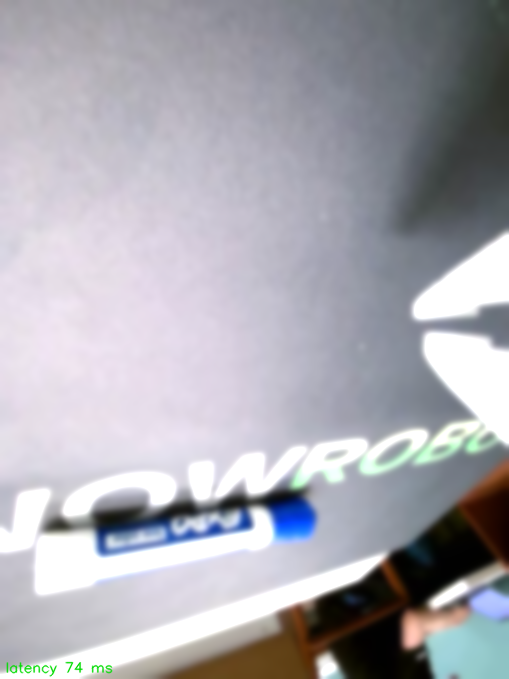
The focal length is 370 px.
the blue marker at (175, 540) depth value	5.6 in
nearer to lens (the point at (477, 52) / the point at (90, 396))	The point at (477, 52)
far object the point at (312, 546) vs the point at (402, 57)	The point at (312, 546)
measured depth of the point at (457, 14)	2.6 in
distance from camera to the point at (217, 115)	2.5 in
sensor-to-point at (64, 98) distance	2.2 in
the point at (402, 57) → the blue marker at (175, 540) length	6.3 in
